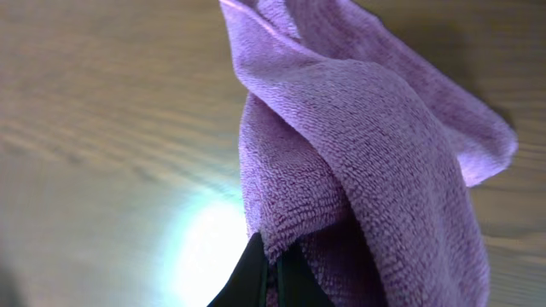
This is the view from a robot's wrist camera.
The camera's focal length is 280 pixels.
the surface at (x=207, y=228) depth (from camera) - 27.2 centimetres
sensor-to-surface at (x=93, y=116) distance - 29.1 centimetres
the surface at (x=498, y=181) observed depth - 21.3 centimetres
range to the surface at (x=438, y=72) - 20.8 centimetres
